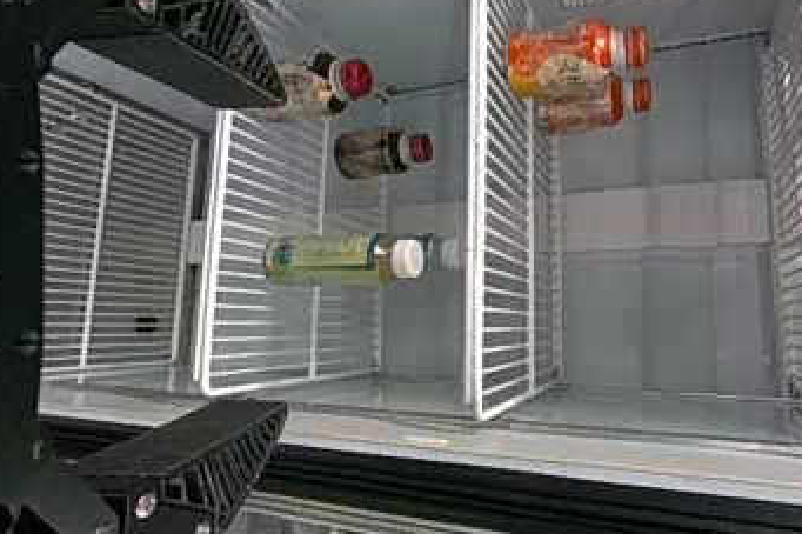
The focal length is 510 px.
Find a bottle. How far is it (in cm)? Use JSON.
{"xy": [377, 151], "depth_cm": 66.8}
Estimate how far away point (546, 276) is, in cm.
71.1
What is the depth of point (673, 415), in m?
0.480
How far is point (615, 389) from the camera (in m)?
0.668
